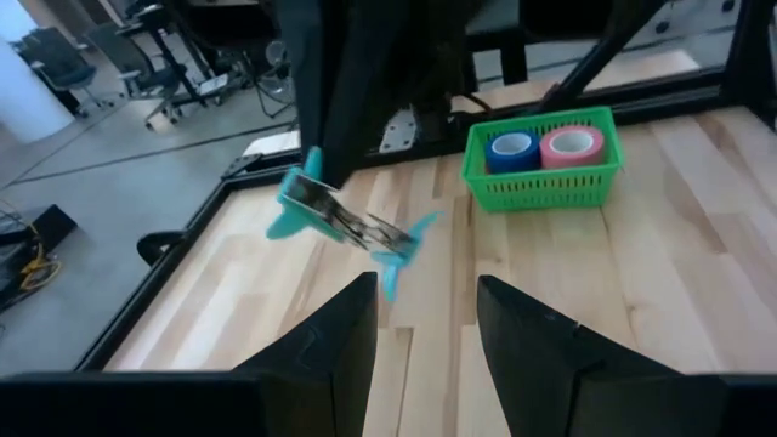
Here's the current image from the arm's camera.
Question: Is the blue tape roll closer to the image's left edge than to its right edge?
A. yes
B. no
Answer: B. no

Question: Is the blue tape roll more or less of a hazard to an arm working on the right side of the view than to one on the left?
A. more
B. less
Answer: A. more

